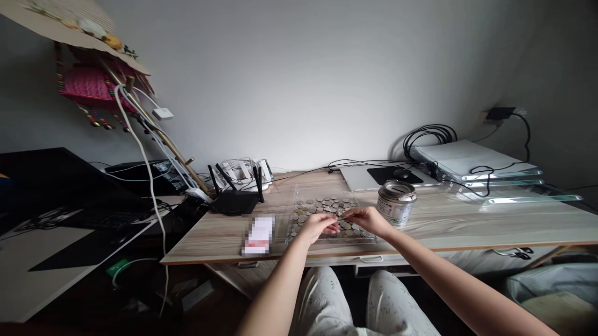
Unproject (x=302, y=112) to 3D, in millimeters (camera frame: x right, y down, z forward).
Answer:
(-25, -661, 1365)

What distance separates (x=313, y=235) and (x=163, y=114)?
2.684ft

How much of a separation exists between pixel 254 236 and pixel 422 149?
0.937 metres

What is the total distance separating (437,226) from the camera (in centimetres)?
42.4

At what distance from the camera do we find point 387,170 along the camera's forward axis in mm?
716

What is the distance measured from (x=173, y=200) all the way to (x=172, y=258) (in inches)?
22.10

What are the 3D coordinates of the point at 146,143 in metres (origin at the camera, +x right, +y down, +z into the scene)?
(-0.918, -0.174, 0.839)

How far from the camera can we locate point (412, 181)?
63.6 cm

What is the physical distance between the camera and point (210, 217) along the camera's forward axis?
0.586 meters

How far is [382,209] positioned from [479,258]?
0.453m

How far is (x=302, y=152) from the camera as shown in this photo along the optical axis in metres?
1.306

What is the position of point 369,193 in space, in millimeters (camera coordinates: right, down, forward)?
(246, 139, 550)

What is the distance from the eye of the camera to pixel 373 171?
737 millimetres

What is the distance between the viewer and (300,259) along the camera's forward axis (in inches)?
12.93

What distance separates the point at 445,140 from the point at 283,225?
1045 mm

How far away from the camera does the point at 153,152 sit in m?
0.872

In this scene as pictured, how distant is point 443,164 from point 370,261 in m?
0.611

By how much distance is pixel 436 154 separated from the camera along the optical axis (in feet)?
2.366
